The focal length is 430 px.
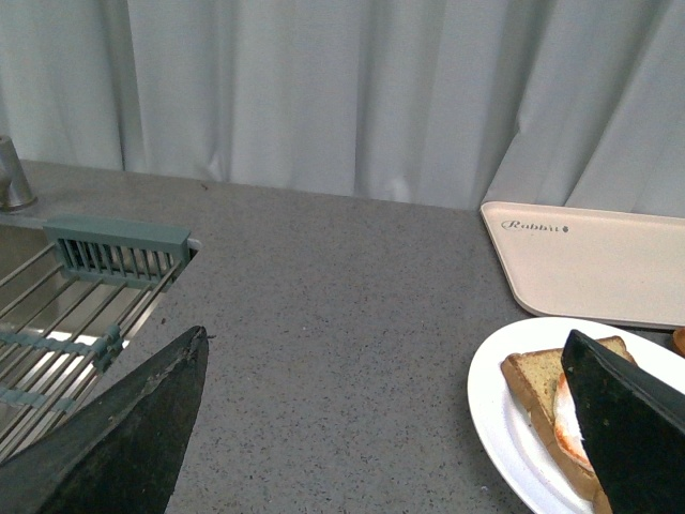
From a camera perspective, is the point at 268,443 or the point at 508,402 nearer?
the point at 268,443

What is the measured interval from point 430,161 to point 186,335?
23.49 inches

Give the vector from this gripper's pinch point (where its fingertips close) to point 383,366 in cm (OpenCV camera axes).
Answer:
(2.9, 7.3, 29.0)

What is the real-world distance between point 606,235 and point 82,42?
825mm

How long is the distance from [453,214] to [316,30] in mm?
330

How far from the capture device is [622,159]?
613 millimetres

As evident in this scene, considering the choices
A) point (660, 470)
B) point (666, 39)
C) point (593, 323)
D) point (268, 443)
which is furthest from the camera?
point (666, 39)

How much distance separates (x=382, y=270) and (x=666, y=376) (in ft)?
0.967

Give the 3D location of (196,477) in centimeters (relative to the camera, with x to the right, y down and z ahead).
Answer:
(-10.1, 14.8, 29.3)

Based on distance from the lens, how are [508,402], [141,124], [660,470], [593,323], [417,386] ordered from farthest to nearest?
[141,124] → [593,323] → [417,386] → [508,402] → [660,470]

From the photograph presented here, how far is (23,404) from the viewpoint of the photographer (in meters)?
0.396

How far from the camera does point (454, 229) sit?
2.065ft

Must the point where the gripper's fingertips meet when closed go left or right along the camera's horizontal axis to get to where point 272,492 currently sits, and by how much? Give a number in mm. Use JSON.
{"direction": "left", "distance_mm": 56}

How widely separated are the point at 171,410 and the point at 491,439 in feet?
0.907

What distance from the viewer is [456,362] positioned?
402mm

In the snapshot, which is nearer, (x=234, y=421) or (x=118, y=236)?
(x=234, y=421)

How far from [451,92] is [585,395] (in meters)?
0.564

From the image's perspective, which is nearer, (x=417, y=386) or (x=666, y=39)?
(x=417, y=386)

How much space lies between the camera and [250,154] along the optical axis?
680 mm

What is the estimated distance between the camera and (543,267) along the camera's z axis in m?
0.552

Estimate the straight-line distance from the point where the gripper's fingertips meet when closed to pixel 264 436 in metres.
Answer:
0.257

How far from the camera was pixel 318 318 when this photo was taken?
0.442 metres

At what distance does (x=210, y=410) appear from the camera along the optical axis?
0.340 meters

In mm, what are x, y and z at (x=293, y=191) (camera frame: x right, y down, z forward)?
(-80, -119, 704)

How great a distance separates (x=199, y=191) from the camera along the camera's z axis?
68.6 centimetres

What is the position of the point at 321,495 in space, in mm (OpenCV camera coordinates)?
(-14, 158, 289)

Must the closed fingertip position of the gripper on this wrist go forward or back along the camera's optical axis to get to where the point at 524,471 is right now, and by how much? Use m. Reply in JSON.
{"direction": "forward", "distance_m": 0.186}
